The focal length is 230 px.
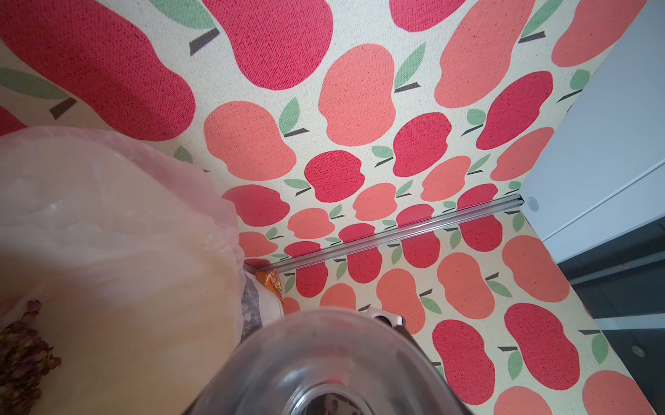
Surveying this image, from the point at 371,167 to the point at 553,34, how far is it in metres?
0.357

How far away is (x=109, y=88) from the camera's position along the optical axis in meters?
0.288

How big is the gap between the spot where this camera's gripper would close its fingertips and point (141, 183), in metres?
0.173

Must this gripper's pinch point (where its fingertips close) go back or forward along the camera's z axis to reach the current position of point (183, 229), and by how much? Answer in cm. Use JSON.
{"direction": "forward", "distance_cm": 12.0}

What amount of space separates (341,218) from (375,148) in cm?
26.7

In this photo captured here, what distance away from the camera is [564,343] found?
23.71 inches

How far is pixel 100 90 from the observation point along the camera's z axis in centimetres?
28.7

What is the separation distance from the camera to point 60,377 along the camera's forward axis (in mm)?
253

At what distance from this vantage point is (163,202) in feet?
0.626

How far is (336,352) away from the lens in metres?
0.080

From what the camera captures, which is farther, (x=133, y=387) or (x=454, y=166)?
(x=454, y=166)

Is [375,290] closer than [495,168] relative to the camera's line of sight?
No

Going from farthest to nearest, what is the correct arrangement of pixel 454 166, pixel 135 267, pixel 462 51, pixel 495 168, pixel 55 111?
pixel 495 168, pixel 454 166, pixel 462 51, pixel 55 111, pixel 135 267

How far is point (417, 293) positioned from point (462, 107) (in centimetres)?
53.4

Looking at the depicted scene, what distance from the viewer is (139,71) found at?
281 mm

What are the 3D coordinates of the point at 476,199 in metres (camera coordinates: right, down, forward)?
(0.492, -0.013, 0.771)

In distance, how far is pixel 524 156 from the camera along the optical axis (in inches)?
25.00

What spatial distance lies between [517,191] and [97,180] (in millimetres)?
1009

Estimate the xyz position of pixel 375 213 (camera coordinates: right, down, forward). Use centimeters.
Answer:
(15.0, 3.1, 73.2)

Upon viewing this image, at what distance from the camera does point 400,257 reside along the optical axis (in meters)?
0.812

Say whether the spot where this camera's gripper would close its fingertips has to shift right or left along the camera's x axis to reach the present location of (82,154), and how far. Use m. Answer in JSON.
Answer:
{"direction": "left", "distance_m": 0.151}

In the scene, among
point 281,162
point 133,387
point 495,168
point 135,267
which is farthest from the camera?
point 495,168

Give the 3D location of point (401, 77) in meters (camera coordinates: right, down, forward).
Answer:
(0.119, -0.189, 0.373)

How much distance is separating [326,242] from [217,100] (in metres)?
0.590

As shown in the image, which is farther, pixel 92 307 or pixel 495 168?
pixel 495 168

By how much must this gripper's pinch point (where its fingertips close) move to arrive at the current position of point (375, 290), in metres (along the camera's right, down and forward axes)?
(0.160, 0.226, 0.689)

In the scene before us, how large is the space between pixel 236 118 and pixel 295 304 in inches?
26.02
